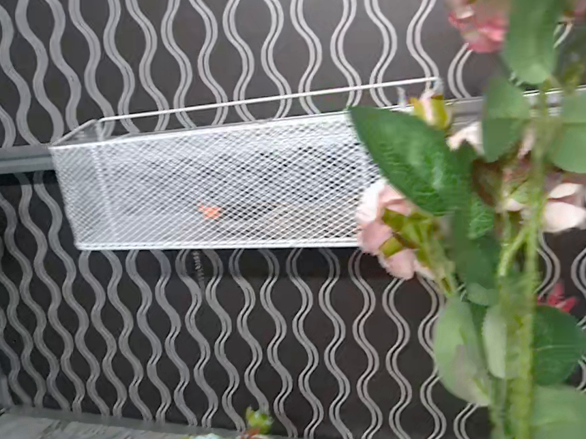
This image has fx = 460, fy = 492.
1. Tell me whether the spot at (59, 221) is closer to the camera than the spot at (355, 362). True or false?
false
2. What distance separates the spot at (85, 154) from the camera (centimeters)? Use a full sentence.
Along the camera's viewing axis, the spot at (85, 154) is 46.1 centimeters out.
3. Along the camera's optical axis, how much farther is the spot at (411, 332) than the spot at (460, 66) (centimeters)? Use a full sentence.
With the spot at (460, 66) set to zero depth, the spot at (411, 332) sits at 9.5 centimeters.
